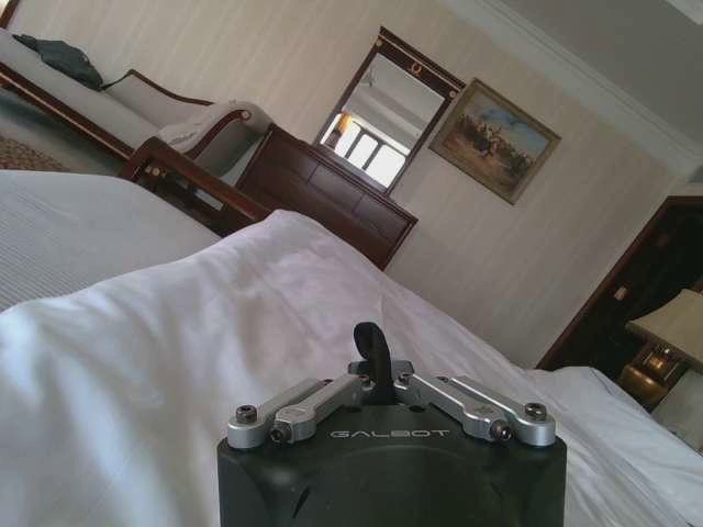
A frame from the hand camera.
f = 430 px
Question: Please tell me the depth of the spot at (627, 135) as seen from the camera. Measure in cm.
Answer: It's about 325.1cm away.

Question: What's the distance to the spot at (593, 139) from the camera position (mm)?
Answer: Around 3259mm.

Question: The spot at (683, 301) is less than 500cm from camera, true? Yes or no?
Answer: yes

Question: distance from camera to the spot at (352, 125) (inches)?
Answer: 127.2in.

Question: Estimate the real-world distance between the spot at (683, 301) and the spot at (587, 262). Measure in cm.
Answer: roughly 127.9cm

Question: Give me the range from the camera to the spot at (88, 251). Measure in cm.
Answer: Approximately 76.1cm.

